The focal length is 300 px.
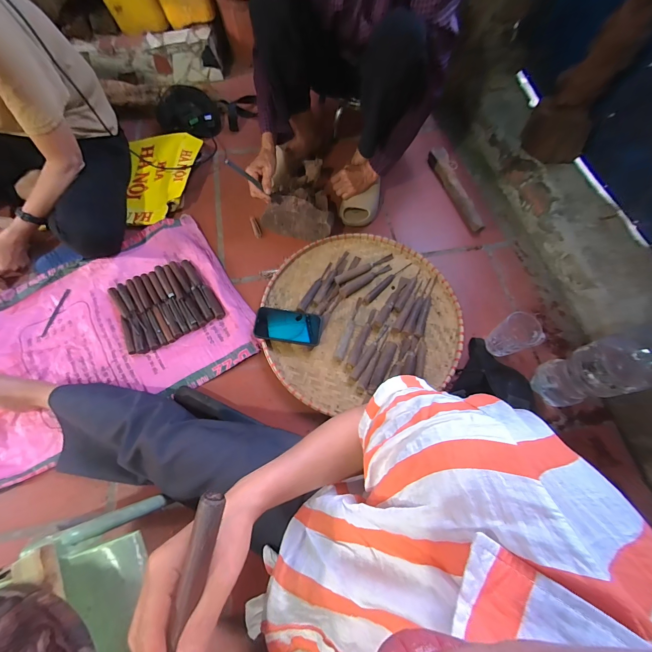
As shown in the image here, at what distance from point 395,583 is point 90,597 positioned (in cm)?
40.3

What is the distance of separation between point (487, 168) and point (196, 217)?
96.5cm

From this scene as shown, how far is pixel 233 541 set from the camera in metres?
0.254

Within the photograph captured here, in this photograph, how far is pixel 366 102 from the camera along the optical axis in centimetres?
69.3

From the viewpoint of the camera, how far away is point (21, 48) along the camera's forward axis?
62.9cm

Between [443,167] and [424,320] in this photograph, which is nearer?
[424,320]

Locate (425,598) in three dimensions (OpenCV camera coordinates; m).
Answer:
(0.058, 0.159, 0.178)

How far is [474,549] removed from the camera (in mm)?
155

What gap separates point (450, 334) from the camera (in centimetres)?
75.7

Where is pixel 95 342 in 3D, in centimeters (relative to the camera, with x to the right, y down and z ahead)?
(-56.0, 4.1, 74.1)

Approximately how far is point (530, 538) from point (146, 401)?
0.648 metres

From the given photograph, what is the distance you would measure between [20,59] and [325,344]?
0.875 meters

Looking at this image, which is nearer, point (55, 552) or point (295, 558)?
point (295, 558)

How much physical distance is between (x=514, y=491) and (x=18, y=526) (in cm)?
90.9

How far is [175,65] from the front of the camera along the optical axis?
1.105 metres

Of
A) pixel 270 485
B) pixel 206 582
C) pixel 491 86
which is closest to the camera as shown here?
pixel 206 582

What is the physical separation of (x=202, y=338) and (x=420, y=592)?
0.682 metres

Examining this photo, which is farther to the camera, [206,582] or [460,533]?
[206,582]

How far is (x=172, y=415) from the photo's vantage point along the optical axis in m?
0.574

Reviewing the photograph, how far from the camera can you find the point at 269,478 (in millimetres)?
303

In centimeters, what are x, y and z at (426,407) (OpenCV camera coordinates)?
(8.0, 6.5, 24.4)

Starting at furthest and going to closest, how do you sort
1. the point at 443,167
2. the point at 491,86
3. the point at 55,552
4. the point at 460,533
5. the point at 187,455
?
the point at 491,86, the point at 443,167, the point at 187,455, the point at 55,552, the point at 460,533

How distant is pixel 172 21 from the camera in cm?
108.0
